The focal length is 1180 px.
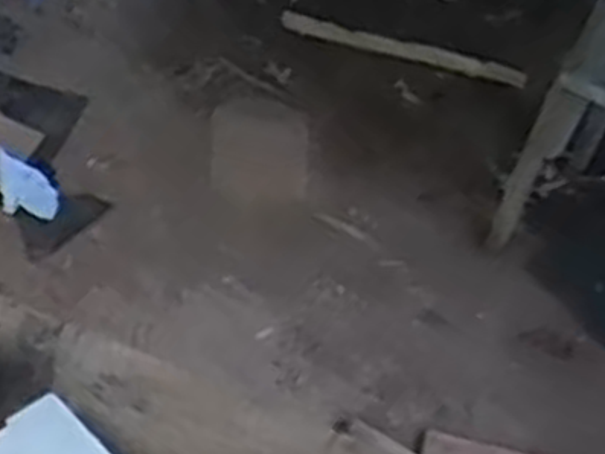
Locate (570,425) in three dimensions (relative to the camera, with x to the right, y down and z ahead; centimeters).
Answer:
(39.9, 29.8, 179.6)

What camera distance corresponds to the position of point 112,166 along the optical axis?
6.657 ft

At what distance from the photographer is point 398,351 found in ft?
6.062

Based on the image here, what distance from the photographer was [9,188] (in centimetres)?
197.4

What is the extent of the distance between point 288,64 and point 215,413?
149.4 cm

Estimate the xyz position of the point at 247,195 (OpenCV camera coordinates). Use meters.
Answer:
(-0.095, -0.054, 2.029)

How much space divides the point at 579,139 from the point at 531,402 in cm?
49.0

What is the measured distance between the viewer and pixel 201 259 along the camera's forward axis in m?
1.927

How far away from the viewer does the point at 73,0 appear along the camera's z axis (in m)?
2.351

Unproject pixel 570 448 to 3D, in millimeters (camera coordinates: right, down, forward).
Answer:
(393, 328, 1768)

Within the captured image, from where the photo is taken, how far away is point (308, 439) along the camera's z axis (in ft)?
2.818

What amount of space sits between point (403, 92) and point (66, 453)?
1.529m

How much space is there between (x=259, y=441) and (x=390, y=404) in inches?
37.31

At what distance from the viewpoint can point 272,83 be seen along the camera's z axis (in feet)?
7.310

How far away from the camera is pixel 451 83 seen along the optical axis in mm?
2229

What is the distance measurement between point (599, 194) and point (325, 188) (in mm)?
474

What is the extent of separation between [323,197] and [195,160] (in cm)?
23.4

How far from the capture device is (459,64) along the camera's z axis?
2.271m
